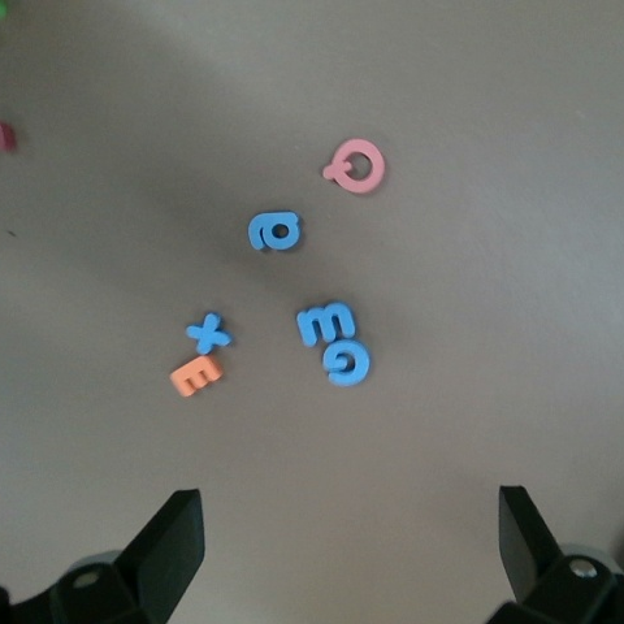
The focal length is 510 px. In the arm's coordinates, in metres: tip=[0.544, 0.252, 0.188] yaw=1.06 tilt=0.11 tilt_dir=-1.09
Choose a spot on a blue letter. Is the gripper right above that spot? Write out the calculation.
Blue letter: at (345, 356)
Where the gripper would land: (381, 344)
Offset right in the image: about -0.025 m
Offset up in the image: about -0.008 m
Image right, in the arm's axes = (cos(yaw), sin(yaw)) = (cos(1.06), sin(1.06)) = (0.489, 0.872)
Image up, in the arm's axes = (-sin(yaw), cos(yaw)) = (-0.872, 0.489)
Move = offset right * image right + offset up * image up = -0.025 * (0.489, 0.872) + (-0.008) * (-0.872, 0.489) = (-0.005, -0.026) m
Goal = tip + move = (0.544, 0.252) + (-0.005, -0.026) = (0.539, 0.226) m
Distance to move = sqrt((-0.005)^2 + (-0.026)^2) = 0.026 m
Lined up (within 0.02 m)? 0.026 >= 0.02, so no
